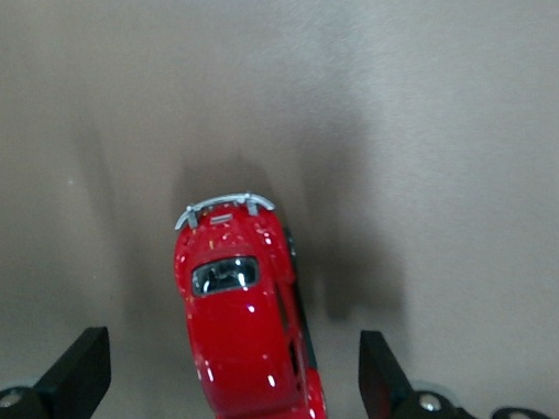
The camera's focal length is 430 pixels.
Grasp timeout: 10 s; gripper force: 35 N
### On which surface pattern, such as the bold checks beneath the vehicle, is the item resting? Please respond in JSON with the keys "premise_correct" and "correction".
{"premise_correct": false, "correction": "The surface is not checked; it is a plain greyish surface."}

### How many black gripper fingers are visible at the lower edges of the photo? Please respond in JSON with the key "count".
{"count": 2}

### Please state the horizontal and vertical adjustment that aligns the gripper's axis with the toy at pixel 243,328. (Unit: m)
right 0.003 m, up 0.018 m

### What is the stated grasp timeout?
10 s

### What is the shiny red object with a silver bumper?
A toy car

